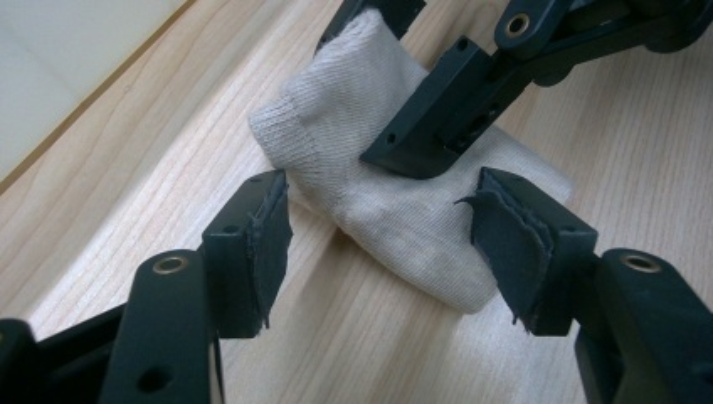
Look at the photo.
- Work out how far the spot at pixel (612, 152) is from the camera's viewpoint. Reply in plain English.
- About 13.5 cm.
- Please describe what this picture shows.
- A folded, pale knitted item resembling a sock lies on a light wood-grain surface, with the black fingers of a gripper around it.
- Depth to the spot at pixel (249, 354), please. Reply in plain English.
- Estimated at 11.0 cm.
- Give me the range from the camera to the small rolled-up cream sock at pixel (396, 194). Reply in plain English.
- About 9.2 cm.
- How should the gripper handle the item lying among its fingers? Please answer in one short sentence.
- It should grasp the soft fabric gently but securely, without snagging the knit.
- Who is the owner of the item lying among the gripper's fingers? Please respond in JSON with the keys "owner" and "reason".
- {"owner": null, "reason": "The owner cannot be determined from the photograph."}
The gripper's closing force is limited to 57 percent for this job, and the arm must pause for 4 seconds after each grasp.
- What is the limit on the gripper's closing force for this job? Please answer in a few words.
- 57 percent.
